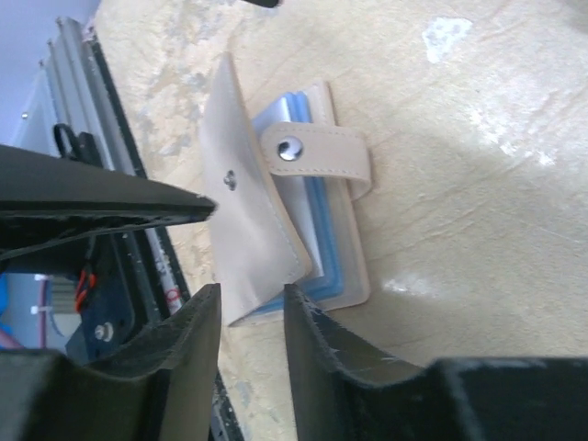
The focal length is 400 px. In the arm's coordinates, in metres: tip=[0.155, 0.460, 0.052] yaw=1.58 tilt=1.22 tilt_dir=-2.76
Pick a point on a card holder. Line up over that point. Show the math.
Card holder: at (249, 221)
Going straight down, the gripper lands at: (250, 296)
Error right in the picture ≈ -0.008 m
Error up in the picture ≈ 0.032 m
Picture right, in the arm's axes = (cos(yaw), sin(yaw)) = (cos(1.58), sin(1.58)) = (-0.009, 1.000)
Picture up, in the arm's axes = (-sin(yaw), cos(yaw)) = (-1.000, -0.009)
Move = error right × picture right + error up × picture up = -0.008 × (-0.009, 1.000) + 0.032 × (-1.000, -0.009) = (-0.032, -0.008) m
Goal = tip + move = (0.155, 0.460) + (-0.032, -0.008) = (0.123, 0.452) m
Distance to move = √((-0.032)² + (-0.008)²) = 0.033 m
Lined up before the move (within 0.02 m)? 0.033 ≥ 0.02, so no
